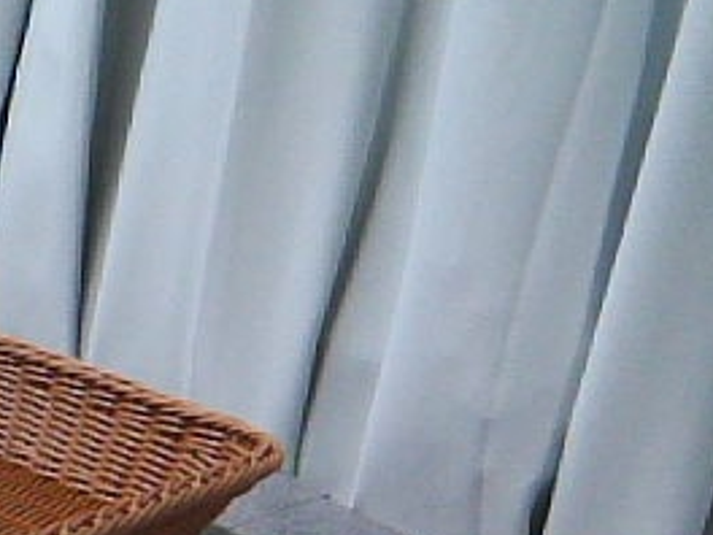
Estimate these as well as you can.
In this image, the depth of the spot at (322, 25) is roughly 76.7 cm.
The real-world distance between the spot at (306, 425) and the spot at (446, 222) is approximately 17.2 cm.
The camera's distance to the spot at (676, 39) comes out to 66.0 cm.
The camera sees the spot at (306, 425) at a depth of 80.2 cm.
